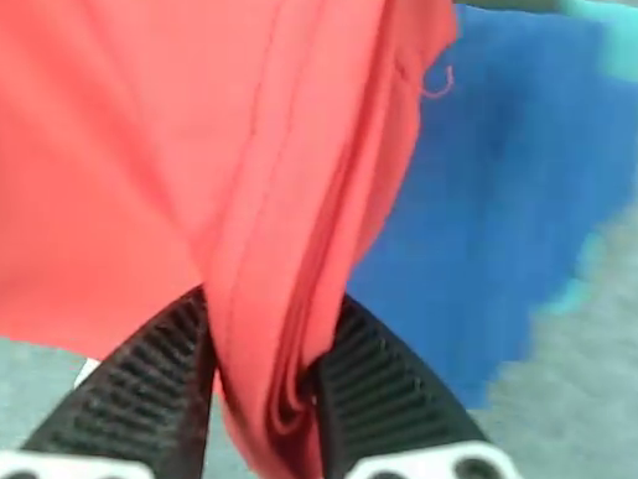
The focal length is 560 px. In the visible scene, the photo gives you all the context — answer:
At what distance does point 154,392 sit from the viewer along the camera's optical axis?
3.61 inches

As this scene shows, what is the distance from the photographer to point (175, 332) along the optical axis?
10.6 centimetres

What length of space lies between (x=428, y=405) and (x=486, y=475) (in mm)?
15

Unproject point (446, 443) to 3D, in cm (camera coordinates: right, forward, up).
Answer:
(1.8, 8.4, -3.0)

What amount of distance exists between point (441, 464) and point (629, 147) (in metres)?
0.18

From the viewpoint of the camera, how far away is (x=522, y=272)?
0.23m

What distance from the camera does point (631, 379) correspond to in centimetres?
29.3

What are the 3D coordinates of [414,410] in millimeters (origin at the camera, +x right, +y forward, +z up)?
(15, 91, -27)

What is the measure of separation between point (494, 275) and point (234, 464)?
152 millimetres

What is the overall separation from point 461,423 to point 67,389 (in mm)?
227

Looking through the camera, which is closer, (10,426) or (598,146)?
(598,146)

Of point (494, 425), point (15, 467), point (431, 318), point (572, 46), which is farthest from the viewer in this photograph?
point (494, 425)

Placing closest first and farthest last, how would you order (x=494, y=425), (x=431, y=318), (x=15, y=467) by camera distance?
(x=15, y=467)
(x=431, y=318)
(x=494, y=425)

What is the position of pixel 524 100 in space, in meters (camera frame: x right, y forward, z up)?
(0.077, 0.212, 0.052)

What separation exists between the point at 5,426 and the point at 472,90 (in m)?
0.25

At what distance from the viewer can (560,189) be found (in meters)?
0.22

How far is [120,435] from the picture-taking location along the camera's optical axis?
0.274 ft

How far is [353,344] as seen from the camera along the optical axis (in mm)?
107

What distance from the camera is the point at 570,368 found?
0.946 ft

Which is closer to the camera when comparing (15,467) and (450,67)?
(15,467)

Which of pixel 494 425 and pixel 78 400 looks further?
pixel 494 425

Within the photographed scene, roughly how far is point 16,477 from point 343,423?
46 mm

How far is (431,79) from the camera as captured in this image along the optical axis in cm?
21.4
